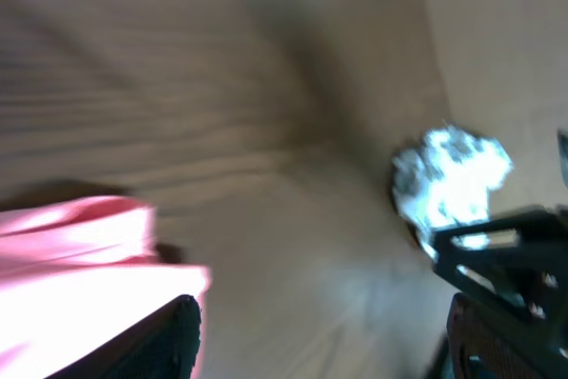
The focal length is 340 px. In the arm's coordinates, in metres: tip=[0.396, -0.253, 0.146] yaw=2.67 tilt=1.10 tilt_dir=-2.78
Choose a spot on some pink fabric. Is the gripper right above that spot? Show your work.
Pink fabric: pixel (73, 274)
Going straight down, the gripper lands at: (98, 293)
Error right in the picture ~ -0.014 m
Error up in the picture ~ 0.010 m
Picture right, in the arm's axes = (cos(yaw), sin(yaw)) = (cos(2.67), sin(2.67)) = (-0.891, 0.454)
Picture up, in the arm's axes = (-sin(yaw), cos(yaw)) = (-0.454, -0.891)
Move = error right * picture right + error up * picture up = -0.014 * (-0.891, 0.454) + 0.010 * (-0.454, -0.891) = (0.008, -0.015) m
New position = tip + move = (0.396, -0.253) + (0.008, -0.015) = (0.404, -0.268) m
Distance to move = sqrt(0.008**2 + (-0.015)**2) = 0.017 m
Lined up (within 0.02 m)? 0.017 < 0.02, so yes
